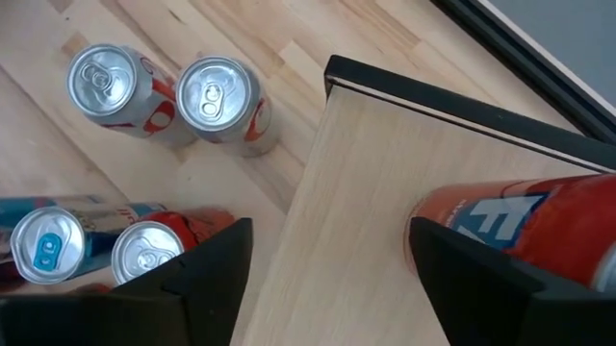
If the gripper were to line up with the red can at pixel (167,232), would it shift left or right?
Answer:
Left
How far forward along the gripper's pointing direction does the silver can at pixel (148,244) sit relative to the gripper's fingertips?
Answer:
Around 8.9 cm
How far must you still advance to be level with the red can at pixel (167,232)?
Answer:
Around 9.2 cm
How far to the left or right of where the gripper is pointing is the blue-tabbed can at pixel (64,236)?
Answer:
Left by 17.3 cm
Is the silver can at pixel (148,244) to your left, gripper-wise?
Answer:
Yep
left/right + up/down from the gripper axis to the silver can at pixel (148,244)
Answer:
Left by 11.9 cm / down by 6.6 cm
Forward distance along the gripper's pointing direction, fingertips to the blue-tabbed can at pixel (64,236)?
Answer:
Around 8.5 cm
